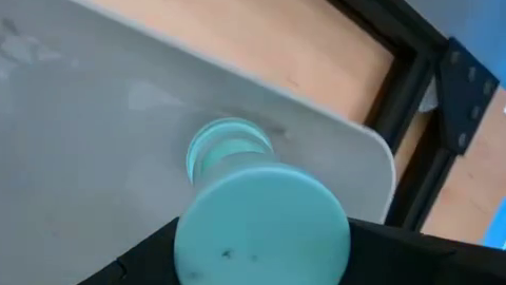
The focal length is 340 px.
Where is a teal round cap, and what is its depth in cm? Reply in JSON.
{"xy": [261, 244], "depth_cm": 8.3}
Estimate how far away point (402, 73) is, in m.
0.225
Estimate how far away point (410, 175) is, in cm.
25.5
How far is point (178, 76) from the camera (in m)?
0.182
